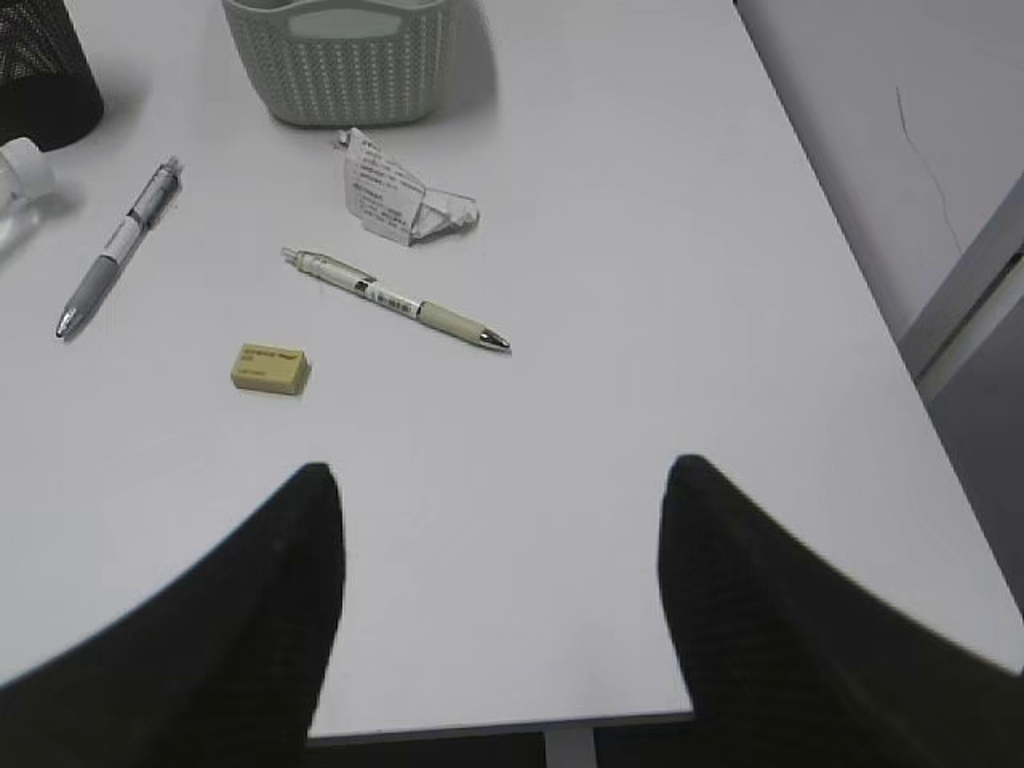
Of the eraser @ (264, 368) and the basket @ (328, 63), the one in front from the camera's view is the eraser.
The overall length of the eraser @ (264, 368) works out to 0.04 meters.
From the image, the width of the eraser @ (264, 368) is estimated at 0.02 meters.
